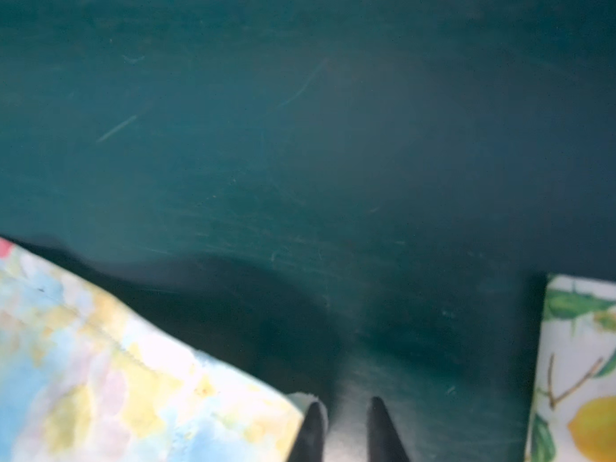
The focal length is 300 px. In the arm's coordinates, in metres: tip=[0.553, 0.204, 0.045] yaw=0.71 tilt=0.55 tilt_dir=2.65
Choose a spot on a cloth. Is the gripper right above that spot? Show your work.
Cloth: at (81, 425)
Spot straight below the gripper: (350, 384)
Gap right in the image ≈ -0.109 m
Gap up in the image ≈ -0.017 m
Image right, in the arm's axes = (cos(yaw), sin(yaw)) = (cos(0.71), sin(0.71)) = (0.758, 0.652)
Image up, in the arm's axes = (-sin(yaw), cos(yaw)) = (-0.652, 0.758)
Move = gap right · image right + gap up · image up = -0.109 · (0.758, 0.652) + (-0.017) · (-0.652, 0.758) = (-0.072, -0.084) m
Target = tip + move = (0.553, 0.204) + (-0.072, -0.084) = (0.481, 0.120) m
Distance to move = √((-0.072)² + (-0.084)²) = 0.111 m
Lined up (within 0.02 m)? 0.111 ≥ 0.02, so no
